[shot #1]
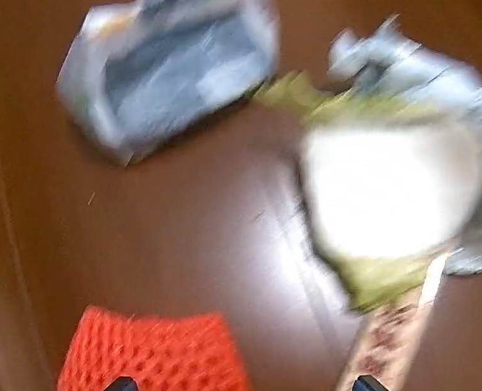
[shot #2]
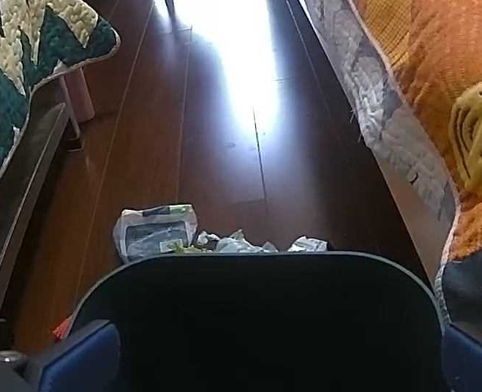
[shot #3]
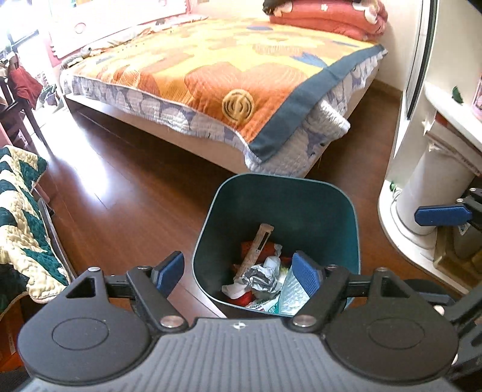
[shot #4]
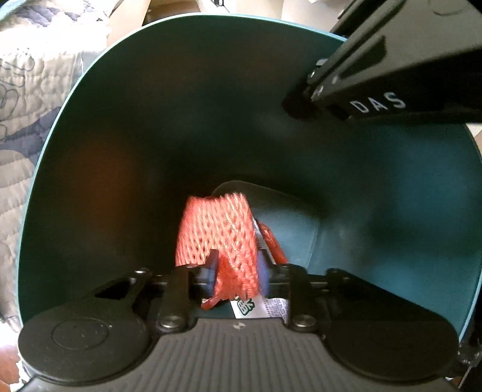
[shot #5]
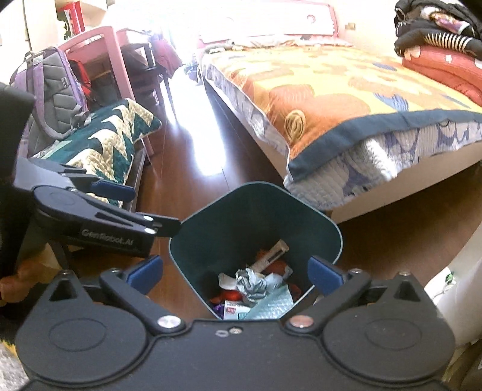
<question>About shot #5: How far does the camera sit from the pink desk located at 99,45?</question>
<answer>around 27.9 inches</answer>
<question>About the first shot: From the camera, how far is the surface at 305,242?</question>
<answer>around 9.9 inches</answer>
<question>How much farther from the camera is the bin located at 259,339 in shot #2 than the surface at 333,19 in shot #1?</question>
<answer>2.0 inches</answer>
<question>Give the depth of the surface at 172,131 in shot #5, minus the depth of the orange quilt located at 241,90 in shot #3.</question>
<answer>38.6 inches</answer>
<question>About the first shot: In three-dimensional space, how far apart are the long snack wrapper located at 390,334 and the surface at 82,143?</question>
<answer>around 8.3 inches</answer>
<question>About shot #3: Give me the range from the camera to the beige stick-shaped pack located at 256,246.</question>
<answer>around 18.7 inches</answer>
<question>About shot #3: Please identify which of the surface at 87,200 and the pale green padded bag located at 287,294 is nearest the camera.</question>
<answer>the pale green padded bag located at 287,294</answer>
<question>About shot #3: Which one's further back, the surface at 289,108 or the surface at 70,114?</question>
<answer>the surface at 70,114</answer>
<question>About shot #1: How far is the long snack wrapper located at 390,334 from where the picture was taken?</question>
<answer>around 8.3 inches</answer>
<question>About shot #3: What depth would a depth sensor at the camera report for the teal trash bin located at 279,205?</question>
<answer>around 16.6 inches</answer>
